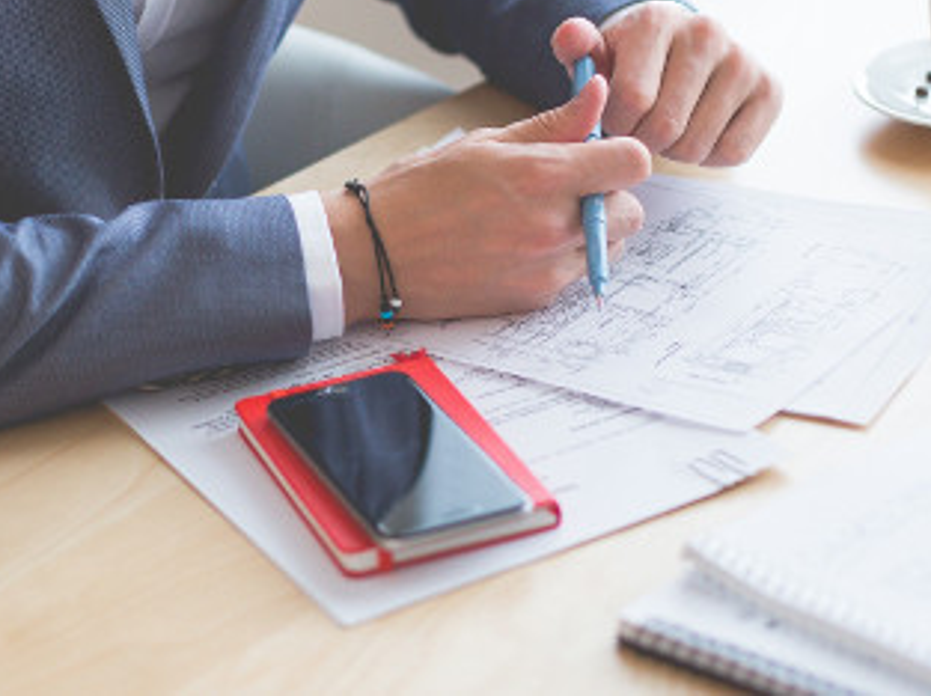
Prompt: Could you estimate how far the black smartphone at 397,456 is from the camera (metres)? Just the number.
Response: 1.25

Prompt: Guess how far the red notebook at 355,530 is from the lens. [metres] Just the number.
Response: 1.22

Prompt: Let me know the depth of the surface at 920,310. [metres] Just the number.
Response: 1.36

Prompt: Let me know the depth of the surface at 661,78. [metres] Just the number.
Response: 1.52

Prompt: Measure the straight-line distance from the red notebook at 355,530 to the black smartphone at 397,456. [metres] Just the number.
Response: 0.05

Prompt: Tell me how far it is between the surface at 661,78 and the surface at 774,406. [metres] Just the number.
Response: 0.28

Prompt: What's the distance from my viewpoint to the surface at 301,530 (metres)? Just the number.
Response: 1.24

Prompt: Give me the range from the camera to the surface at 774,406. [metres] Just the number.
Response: 1.30

